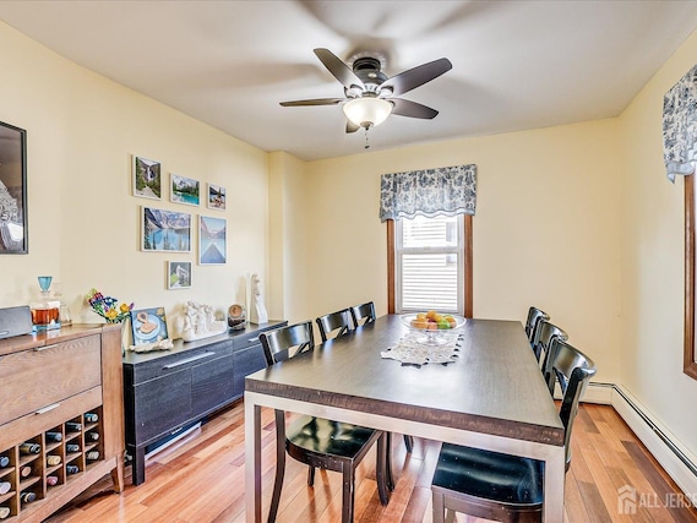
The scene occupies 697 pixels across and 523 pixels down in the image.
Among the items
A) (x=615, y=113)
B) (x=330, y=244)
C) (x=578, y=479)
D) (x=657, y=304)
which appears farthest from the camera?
(x=330, y=244)

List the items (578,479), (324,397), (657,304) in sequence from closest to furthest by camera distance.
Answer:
1. (324,397)
2. (578,479)
3. (657,304)

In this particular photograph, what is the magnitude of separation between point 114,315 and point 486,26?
8.86ft

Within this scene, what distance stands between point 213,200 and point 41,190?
4.36ft

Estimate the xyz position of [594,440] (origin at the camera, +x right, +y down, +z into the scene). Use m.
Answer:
(1.76, 1.28, 2.52)

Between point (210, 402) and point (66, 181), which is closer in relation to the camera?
point (66, 181)

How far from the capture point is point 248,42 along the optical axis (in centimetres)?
200

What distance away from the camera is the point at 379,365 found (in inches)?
66.5

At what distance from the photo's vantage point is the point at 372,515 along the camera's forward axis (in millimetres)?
1785

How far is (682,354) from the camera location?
2082 mm

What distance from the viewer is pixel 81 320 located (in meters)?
2.28

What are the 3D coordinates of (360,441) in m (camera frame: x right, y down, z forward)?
(0.06, 0.81, 1.60)

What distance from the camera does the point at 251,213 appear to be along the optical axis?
3784mm

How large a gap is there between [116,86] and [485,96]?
263 cm

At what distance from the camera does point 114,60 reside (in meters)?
2.20

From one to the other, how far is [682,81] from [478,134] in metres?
1.68

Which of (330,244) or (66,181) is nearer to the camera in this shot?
(66,181)

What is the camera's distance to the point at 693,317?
1.97 meters

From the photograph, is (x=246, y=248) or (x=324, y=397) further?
(x=246, y=248)

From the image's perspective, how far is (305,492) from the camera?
6.50 ft

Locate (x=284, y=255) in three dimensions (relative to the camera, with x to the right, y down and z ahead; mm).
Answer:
(-700, -67, 3970)

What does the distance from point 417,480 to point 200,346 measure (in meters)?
1.69

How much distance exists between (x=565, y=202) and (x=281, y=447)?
10.3 ft
